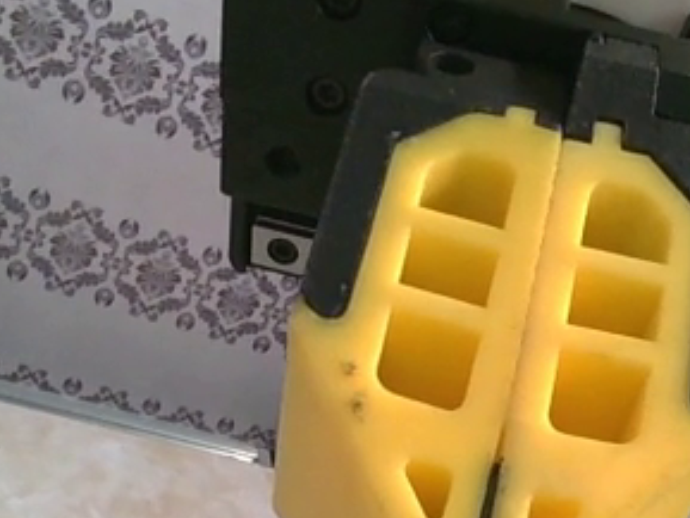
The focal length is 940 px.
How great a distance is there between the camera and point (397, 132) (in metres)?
0.117

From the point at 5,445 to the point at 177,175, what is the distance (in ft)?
0.681

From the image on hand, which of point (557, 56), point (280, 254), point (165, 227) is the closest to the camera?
point (557, 56)

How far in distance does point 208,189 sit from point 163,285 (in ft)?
0.260

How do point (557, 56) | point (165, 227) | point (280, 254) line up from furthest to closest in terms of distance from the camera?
1. point (165, 227)
2. point (280, 254)
3. point (557, 56)

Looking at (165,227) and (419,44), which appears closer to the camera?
(419,44)

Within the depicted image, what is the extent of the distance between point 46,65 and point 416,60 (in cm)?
51.3

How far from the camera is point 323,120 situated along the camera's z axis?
15.0 centimetres

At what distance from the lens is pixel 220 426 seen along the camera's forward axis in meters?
0.740

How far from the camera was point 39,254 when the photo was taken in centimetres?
65.7

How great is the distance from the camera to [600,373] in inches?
4.01

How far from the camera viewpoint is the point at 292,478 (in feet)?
0.360

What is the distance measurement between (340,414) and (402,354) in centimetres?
1.2

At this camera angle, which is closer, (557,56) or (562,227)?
(562,227)

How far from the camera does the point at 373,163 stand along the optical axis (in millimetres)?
115

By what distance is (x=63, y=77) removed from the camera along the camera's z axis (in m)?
0.609

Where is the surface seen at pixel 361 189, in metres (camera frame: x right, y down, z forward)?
(0.002, -0.008, 0.113)

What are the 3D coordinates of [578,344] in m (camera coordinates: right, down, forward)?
(0.026, 0.009, 0.102)

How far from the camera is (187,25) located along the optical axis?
0.607 metres

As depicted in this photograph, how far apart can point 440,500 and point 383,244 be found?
0.098 feet

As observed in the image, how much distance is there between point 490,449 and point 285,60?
74 mm

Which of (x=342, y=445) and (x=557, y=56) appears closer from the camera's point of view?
(x=342, y=445)

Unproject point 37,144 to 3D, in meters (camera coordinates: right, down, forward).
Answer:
(-0.195, -0.071, 0.624)
